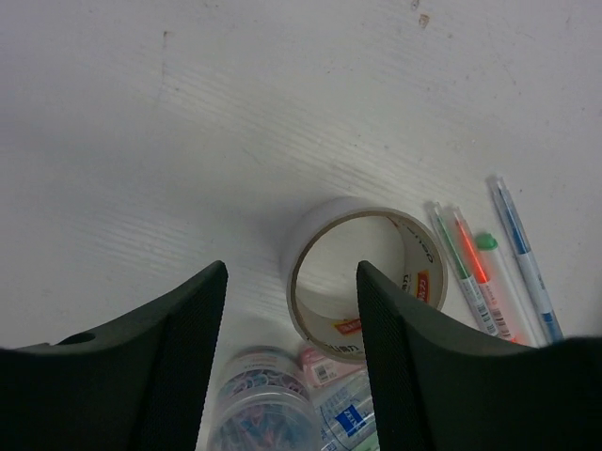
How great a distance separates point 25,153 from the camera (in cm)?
19.1

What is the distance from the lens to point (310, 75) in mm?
203

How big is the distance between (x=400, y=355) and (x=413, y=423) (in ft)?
0.042

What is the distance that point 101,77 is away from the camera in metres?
0.189

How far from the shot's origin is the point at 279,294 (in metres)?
0.225

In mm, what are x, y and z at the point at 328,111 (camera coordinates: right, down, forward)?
(12, -67, 208)

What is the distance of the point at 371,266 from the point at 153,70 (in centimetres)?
15.3

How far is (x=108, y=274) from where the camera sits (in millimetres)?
208

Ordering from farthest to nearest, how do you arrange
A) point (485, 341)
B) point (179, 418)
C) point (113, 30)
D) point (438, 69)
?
point (438, 69) → point (113, 30) → point (179, 418) → point (485, 341)

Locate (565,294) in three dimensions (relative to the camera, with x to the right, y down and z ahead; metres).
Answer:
(0.182, 0.047, 0.255)

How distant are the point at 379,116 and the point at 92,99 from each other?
156 mm

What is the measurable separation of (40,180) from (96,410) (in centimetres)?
17.9

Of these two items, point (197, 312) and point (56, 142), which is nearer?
point (197, 312)

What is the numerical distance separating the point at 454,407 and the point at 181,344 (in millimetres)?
71

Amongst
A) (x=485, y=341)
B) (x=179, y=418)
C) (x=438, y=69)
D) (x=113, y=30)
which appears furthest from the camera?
(x=438, y=69)

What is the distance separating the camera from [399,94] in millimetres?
212

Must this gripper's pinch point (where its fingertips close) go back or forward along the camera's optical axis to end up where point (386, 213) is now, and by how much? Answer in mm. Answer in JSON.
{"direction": "forward", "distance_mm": 48}

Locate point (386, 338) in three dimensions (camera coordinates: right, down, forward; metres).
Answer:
(0.020, 0.028, 0.091)

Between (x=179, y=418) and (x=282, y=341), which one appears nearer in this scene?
(x=179, y=418)

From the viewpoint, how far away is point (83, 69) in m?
0.187

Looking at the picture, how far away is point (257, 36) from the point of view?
195 mm

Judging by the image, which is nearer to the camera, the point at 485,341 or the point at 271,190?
the point at 485,341

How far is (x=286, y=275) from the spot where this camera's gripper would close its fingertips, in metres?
0.068

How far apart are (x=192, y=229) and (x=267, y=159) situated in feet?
0.194

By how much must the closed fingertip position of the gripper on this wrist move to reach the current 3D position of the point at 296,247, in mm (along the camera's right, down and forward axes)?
(2, -13, 61)

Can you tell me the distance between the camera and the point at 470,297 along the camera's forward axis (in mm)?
241

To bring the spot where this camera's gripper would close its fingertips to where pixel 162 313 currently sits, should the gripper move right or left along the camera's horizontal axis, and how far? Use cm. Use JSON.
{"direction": "left", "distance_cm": 2.9}
